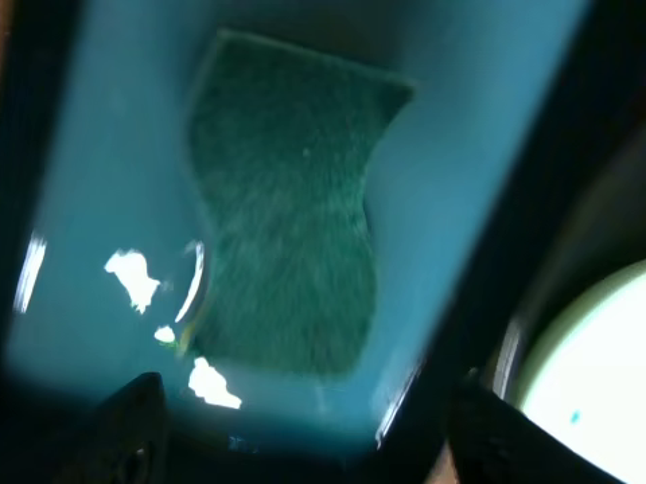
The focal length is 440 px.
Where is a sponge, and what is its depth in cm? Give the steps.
Location: (291, 256)
Edges: (254, 367), (311, 49)
Apparent size = sqrt((311 - 254)^2 + (367 - 49)^2) = 323 px
Physical size: about 13.2 cm
Distance = focal length * physical size / apparent size = 440 * 13.2 / 323 = 18.0 cm
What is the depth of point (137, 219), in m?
0.167
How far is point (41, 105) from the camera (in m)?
0.148
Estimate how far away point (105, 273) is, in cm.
17.1
